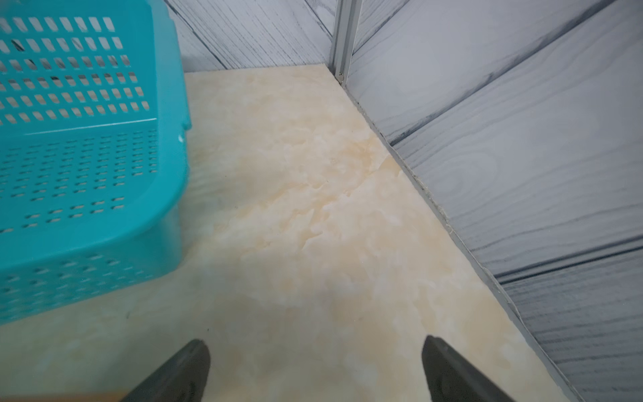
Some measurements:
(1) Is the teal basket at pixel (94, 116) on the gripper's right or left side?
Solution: left
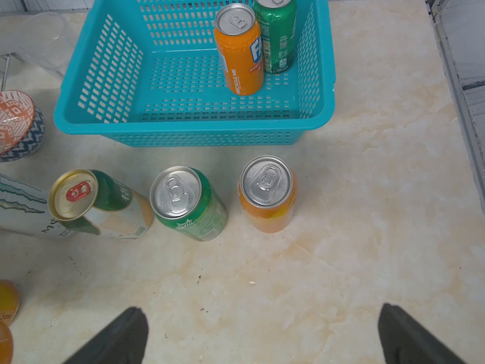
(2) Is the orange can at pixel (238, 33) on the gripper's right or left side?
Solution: left
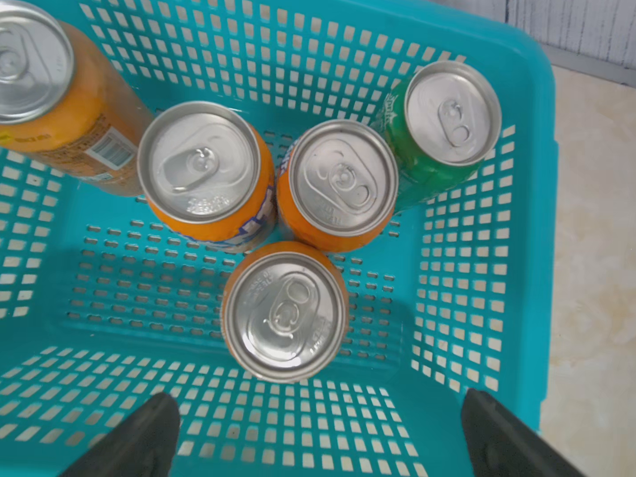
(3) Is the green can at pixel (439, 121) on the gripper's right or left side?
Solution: right
